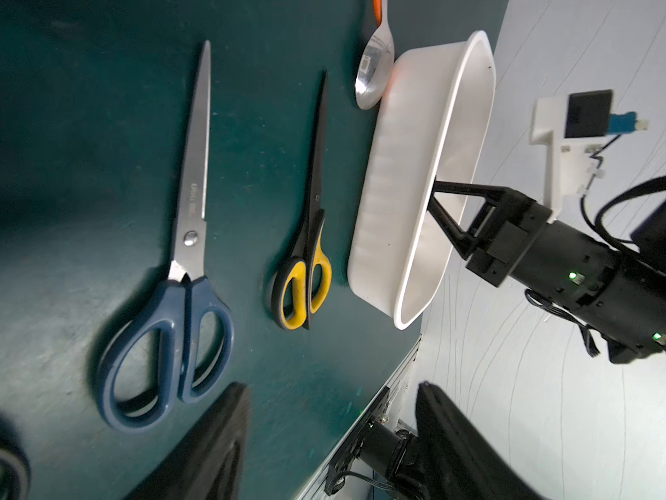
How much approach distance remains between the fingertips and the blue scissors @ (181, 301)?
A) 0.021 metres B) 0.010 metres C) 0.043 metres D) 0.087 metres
C)
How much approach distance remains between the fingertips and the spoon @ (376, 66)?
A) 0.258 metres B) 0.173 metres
B)
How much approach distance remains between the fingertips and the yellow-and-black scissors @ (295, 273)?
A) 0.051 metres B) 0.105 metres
B)
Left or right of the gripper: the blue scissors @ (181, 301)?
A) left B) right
A)
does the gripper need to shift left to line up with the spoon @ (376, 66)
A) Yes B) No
B)
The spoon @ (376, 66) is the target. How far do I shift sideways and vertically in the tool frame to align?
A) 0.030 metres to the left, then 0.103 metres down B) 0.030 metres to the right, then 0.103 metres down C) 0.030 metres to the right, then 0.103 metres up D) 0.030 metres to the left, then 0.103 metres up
C)
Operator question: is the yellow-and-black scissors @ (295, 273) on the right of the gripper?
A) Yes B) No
B)
